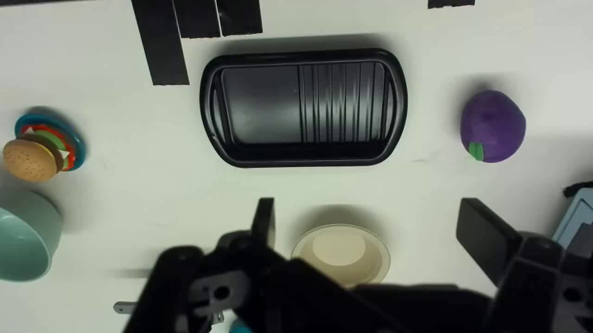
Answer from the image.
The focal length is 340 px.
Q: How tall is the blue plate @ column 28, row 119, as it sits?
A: 16 mm
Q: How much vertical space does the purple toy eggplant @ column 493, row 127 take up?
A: 63 mm
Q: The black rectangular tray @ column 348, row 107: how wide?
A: 149 mm
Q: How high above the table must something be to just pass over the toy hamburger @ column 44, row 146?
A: 54 mm
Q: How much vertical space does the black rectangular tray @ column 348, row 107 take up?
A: 28 mm
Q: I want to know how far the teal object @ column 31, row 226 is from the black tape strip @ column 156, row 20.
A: 376 mm
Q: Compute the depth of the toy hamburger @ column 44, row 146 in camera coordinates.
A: 471 mm
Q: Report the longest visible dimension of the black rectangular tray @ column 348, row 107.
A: 264 mm
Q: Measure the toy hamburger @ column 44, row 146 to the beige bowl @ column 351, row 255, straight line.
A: 492 mm
